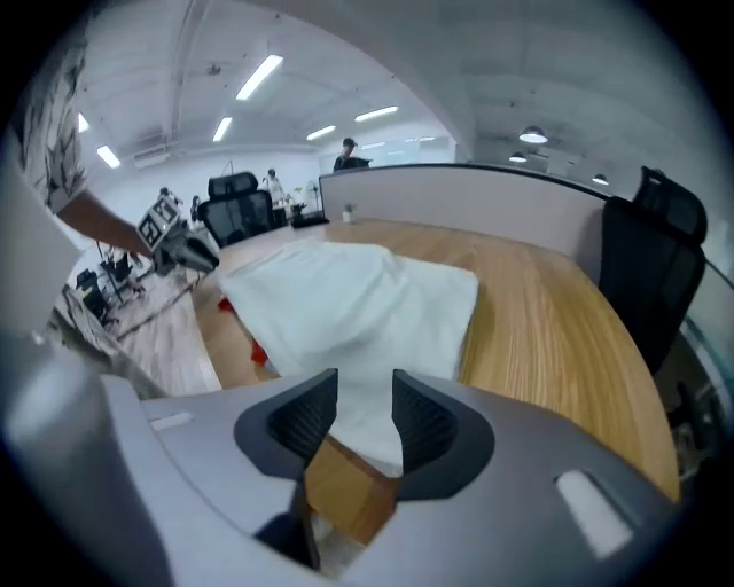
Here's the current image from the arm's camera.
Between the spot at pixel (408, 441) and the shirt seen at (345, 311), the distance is 153mm.
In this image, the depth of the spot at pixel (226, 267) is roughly 414mm.
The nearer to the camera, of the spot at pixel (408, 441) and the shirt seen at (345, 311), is the spot at pixel (408, 441).
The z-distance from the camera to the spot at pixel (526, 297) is 238mm.
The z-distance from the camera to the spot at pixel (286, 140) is 4202mm.
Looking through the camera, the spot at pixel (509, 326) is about 191mm away.
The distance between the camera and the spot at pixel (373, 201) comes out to 802mm.
